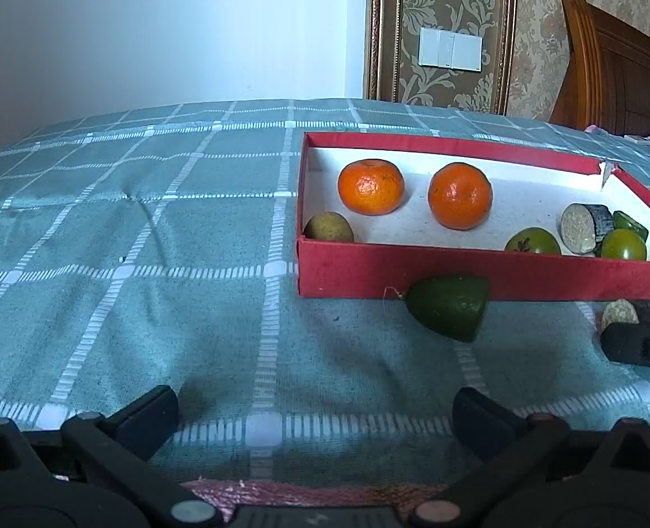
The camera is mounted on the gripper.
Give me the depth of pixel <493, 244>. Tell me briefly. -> Approximately 26.1 centimeters.
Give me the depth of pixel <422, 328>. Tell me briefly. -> Approximately 19.3 centimeters.
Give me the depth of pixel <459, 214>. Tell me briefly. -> Approximately 25.6 centimeters.
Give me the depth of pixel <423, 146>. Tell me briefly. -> Approximately 35.0 centimeters.
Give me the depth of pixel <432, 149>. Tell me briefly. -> Approximately 35.1 centimeters.
